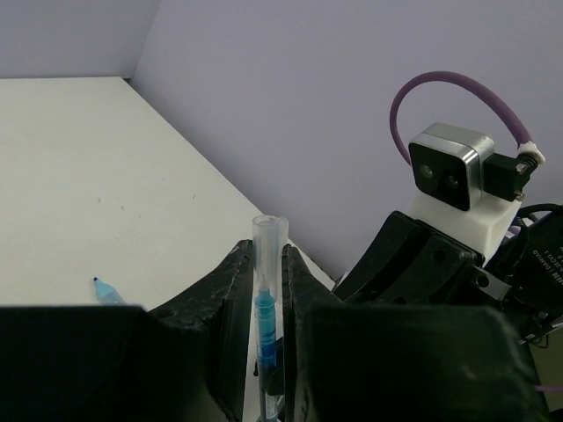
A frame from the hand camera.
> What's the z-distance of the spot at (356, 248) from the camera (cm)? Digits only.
75.8
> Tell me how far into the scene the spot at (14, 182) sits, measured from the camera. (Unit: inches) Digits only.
19.0
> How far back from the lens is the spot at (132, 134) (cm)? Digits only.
69.8
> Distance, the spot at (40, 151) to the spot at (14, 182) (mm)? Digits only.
82
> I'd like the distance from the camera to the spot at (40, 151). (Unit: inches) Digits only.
21.4
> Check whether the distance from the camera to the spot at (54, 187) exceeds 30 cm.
yes
